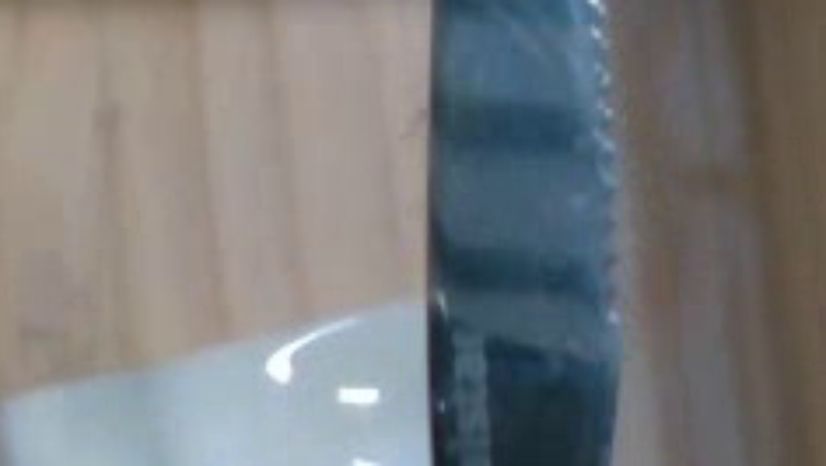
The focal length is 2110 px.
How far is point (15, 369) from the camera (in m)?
0.307
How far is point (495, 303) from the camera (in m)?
0.171
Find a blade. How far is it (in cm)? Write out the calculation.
Position in the image: (526, 268)
Opposite edges: (428, 199), (617, 199)
Size in the image = 617 - 428 = 189 px
Physical size ~ 1.5 cm
Distance from the camera = focal length * physical size / size in the image = 2110 * 1.5 / 189 = 16.7 cm
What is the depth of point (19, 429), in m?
0.290
